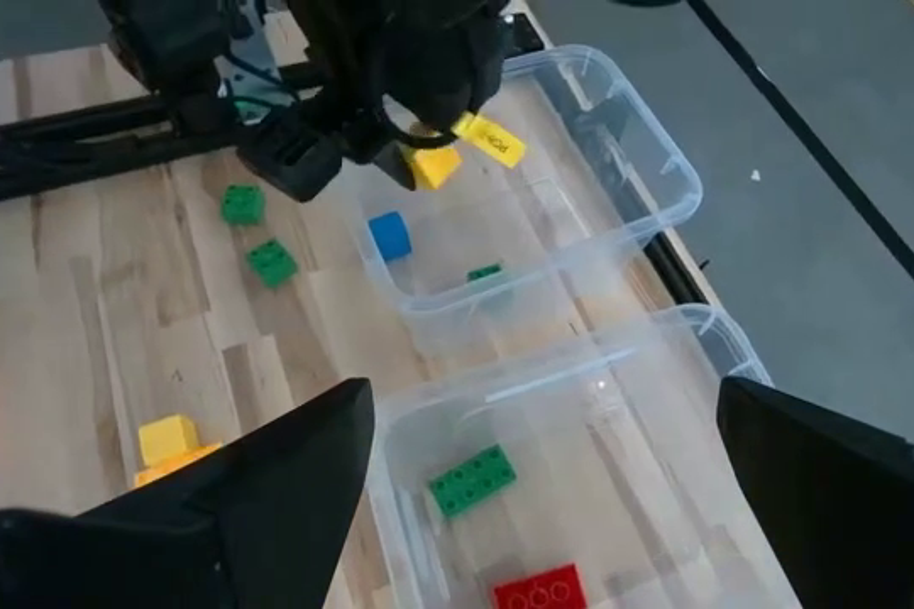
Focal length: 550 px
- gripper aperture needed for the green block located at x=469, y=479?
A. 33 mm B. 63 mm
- A
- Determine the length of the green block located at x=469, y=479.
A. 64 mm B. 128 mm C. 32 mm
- A
